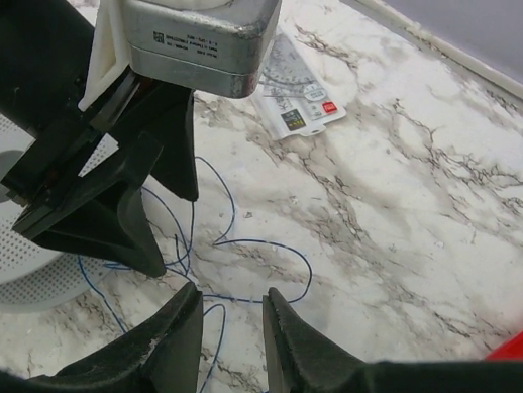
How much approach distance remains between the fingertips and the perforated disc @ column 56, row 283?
12.1 centimetres.

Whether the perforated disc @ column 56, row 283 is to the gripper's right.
no

